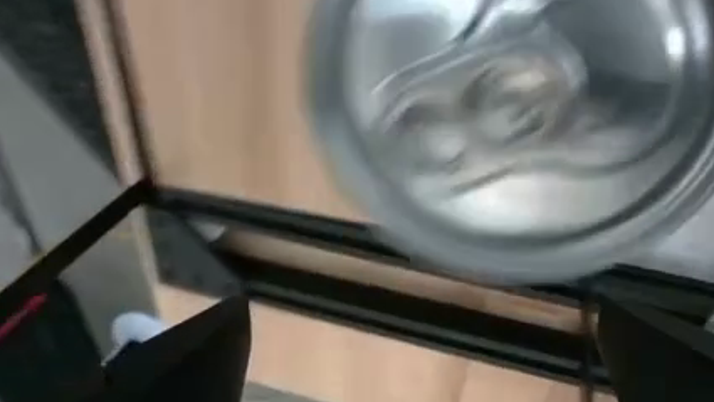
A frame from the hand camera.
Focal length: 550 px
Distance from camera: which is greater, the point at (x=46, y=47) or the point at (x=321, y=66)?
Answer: The point at (x=46, y=47)
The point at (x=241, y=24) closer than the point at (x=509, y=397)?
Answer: Yes
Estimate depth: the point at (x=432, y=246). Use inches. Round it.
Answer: Roughly 8 inches
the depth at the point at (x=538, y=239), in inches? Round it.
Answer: Roughly 8 inches
